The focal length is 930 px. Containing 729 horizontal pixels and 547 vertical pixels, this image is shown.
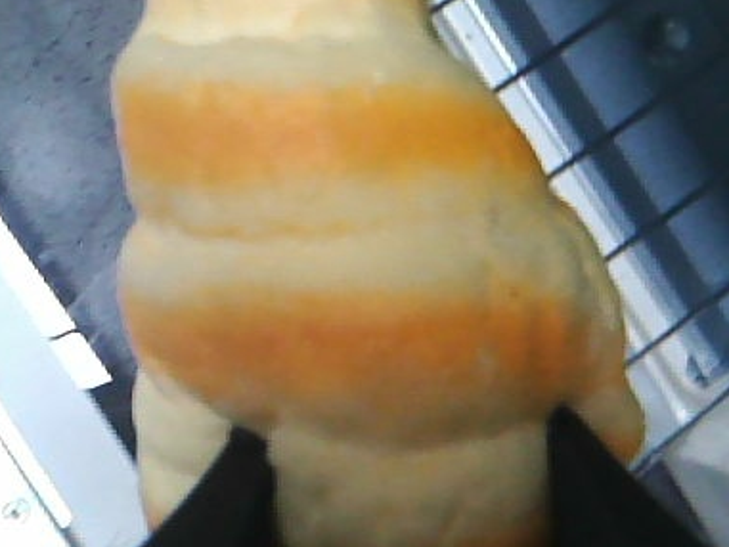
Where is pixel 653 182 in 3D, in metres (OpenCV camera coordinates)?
(0.084, -0.026, 0.266)

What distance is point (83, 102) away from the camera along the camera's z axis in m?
0.270

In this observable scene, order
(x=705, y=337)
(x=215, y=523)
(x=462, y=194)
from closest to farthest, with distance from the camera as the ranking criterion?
(x=215, y=523) < (x=462, y=194) < (x=705, y=337)

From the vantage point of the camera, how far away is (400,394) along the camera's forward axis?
0.334 ft

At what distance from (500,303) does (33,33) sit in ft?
0.681

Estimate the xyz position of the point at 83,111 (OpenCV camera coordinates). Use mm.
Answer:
(-80, -46, 270)

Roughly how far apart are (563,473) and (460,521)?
0.013m

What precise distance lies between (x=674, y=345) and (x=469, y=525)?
0.530 ft

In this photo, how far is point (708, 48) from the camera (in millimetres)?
275

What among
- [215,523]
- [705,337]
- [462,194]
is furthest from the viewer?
[705,337]

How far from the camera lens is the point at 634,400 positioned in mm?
125

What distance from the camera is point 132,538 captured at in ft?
0.771

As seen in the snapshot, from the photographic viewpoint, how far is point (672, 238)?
26.5cm

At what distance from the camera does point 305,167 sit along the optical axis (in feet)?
0.349

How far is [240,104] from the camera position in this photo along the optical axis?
0.108m

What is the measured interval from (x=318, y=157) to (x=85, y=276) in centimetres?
17.7

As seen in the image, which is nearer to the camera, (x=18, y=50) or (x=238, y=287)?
(x=238, y=287)

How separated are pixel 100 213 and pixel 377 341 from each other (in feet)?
0.608

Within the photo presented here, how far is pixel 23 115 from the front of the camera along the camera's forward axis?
26.7cm

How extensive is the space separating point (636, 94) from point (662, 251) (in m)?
0.047

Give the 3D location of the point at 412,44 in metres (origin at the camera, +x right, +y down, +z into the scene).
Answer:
(0.006, -0.029, 0.116)

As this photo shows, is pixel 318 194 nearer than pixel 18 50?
Yes

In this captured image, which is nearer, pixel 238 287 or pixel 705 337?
pixel 238 287
